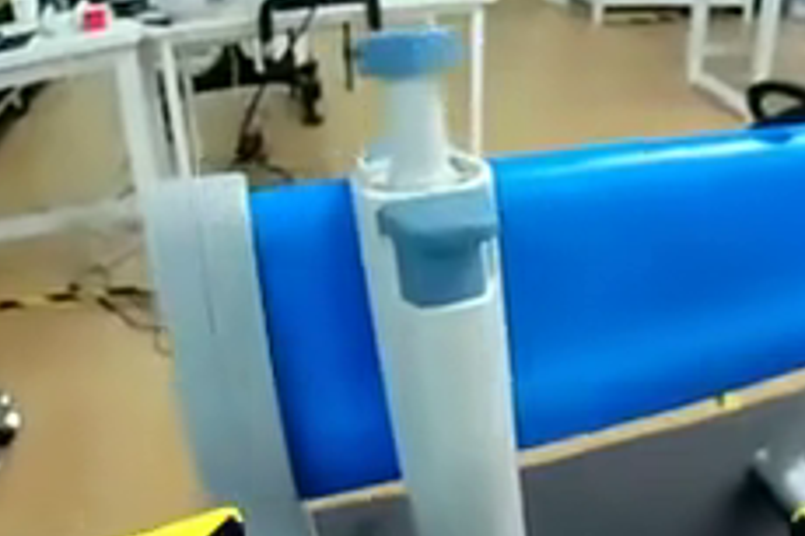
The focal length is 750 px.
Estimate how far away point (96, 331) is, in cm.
170.0
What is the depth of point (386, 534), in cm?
38.3
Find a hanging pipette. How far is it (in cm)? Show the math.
Location: (446, 425)
Opposite edges: (391, 423), (513, 410)
Size in the image = √((513 - 391)² + (423 - 410)²) = 123 px
Physical size ≈ 2.3 cm
Depth = focal length × physical size / size in the image = 750 × 2.3 / 123 = 14.0 cm
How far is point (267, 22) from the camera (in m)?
1.436
